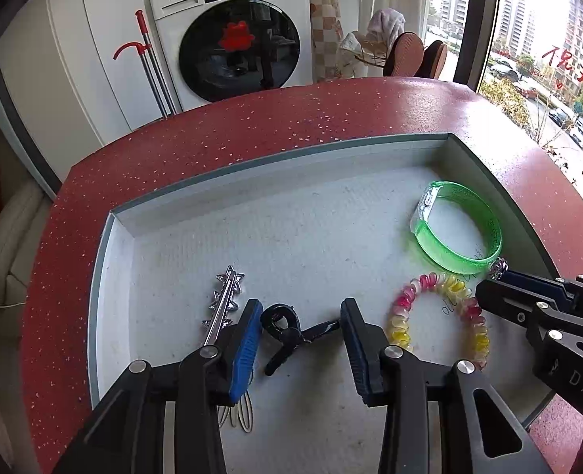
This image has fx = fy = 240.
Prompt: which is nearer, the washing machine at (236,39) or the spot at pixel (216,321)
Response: spot at pixel (216,321)

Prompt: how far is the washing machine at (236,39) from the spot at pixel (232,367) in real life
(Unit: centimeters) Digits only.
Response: 104.6

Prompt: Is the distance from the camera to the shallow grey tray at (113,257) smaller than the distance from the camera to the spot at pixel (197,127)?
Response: yes

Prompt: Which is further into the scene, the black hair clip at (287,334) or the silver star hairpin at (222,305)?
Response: silver star hairpin

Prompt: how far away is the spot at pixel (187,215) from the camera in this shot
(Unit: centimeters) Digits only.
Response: 17.0

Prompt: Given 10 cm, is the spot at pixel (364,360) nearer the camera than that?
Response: yes

